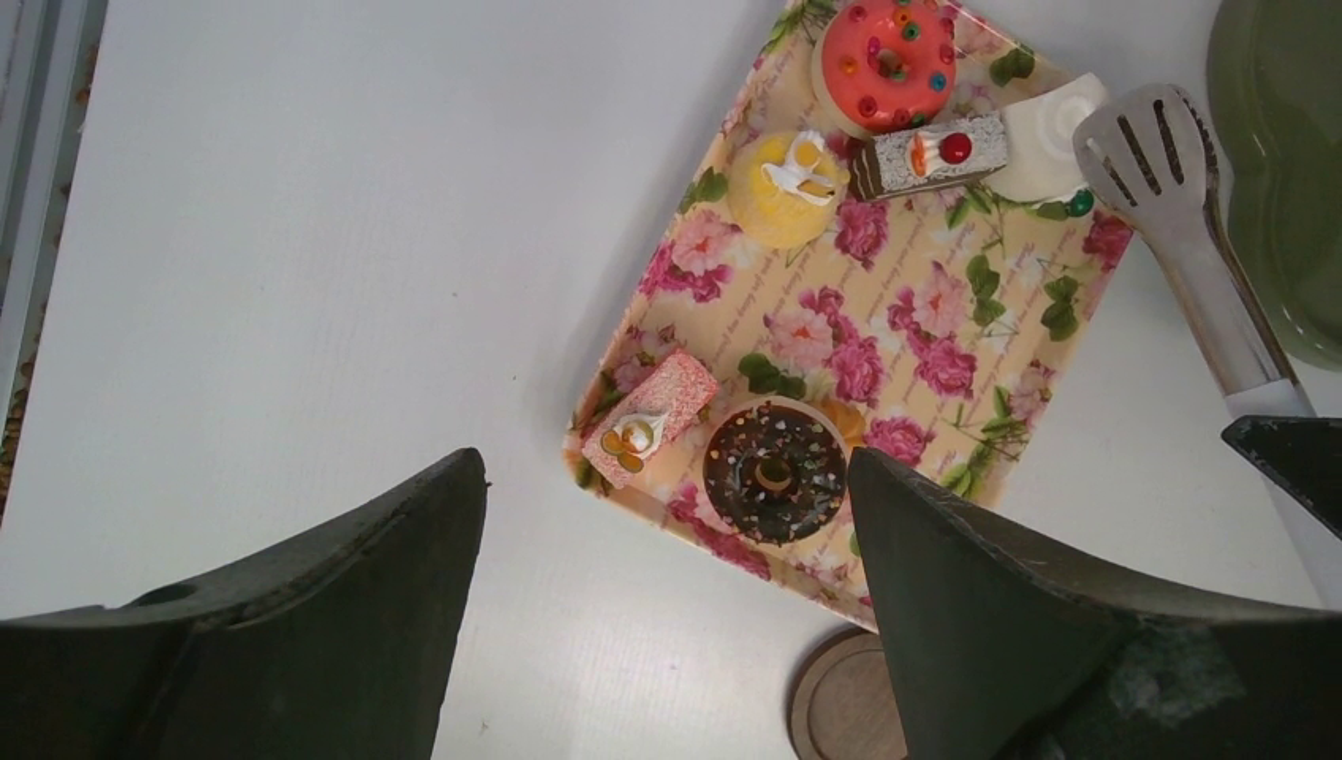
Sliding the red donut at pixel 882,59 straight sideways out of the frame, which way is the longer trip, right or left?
Left.
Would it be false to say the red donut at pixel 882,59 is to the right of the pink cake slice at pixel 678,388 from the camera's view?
No.
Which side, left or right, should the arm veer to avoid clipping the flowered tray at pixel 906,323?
Left.
